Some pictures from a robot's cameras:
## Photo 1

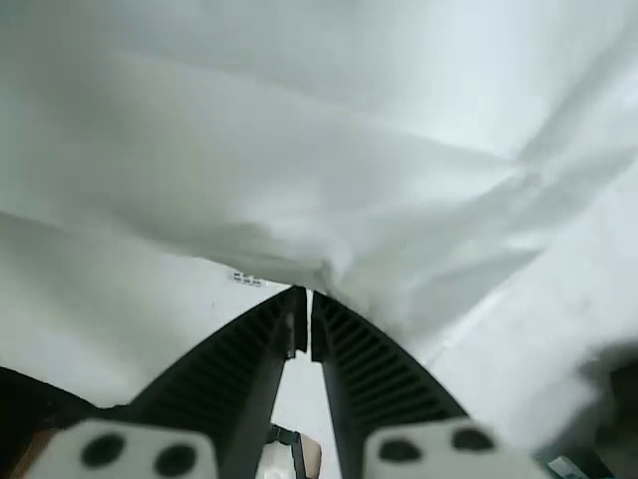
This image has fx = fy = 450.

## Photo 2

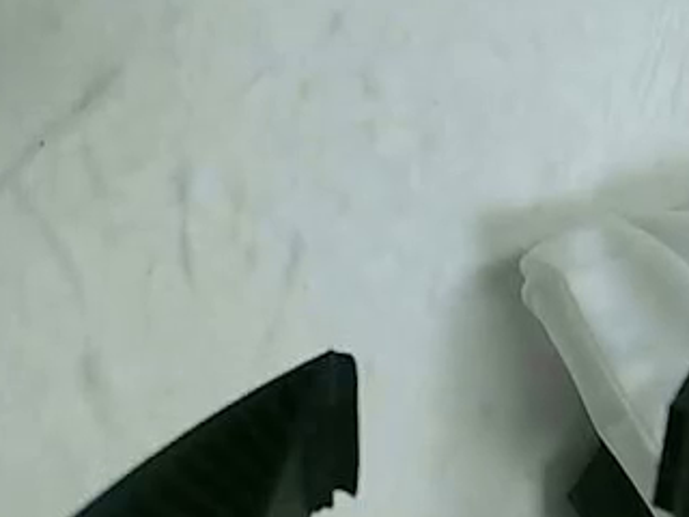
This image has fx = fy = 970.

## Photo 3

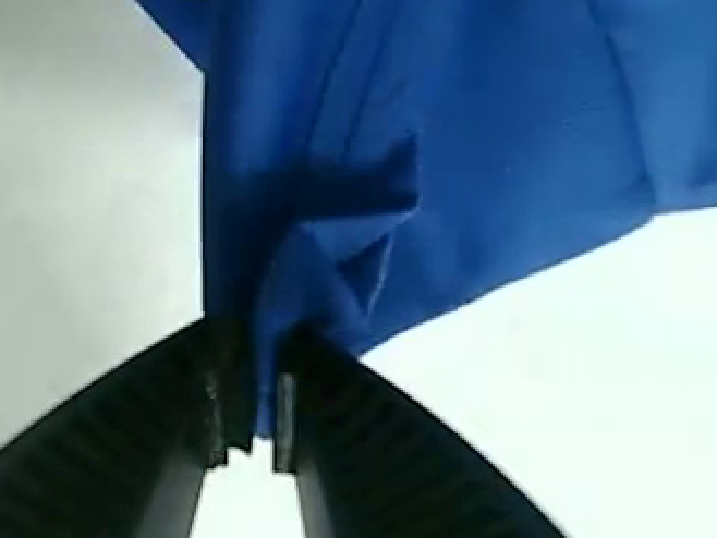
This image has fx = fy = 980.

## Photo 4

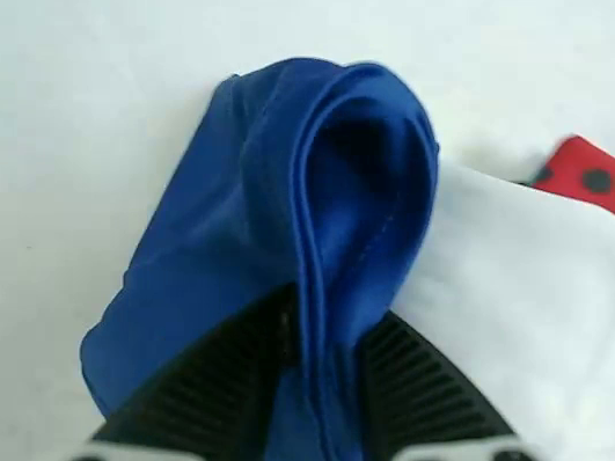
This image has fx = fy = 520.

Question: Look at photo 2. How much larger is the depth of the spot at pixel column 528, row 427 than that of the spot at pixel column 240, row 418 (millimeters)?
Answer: 187

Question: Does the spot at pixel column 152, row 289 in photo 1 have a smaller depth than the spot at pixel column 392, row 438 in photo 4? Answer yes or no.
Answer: no

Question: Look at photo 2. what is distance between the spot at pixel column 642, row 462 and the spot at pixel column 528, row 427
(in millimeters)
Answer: 60

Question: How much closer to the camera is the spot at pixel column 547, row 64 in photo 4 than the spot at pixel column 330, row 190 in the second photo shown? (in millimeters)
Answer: 82

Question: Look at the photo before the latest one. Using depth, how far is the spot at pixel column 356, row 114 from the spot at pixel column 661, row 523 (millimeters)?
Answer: 121

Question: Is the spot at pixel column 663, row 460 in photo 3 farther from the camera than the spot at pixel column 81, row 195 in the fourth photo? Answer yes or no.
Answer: no

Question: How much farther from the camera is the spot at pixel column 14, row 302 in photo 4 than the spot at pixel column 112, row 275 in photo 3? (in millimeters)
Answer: 86

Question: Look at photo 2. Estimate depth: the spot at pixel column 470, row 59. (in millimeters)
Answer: 312

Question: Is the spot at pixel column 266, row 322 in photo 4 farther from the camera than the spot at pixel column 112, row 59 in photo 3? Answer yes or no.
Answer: no

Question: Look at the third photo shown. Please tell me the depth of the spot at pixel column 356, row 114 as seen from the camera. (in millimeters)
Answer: 144

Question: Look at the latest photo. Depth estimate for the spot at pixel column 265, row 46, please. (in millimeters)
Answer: 246

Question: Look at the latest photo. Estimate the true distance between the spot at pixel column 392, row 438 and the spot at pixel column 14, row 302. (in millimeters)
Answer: 243

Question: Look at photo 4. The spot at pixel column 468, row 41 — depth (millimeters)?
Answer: 230

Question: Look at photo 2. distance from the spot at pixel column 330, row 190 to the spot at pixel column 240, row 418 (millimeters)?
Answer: 192

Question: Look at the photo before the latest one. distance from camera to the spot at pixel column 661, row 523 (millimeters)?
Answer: 213

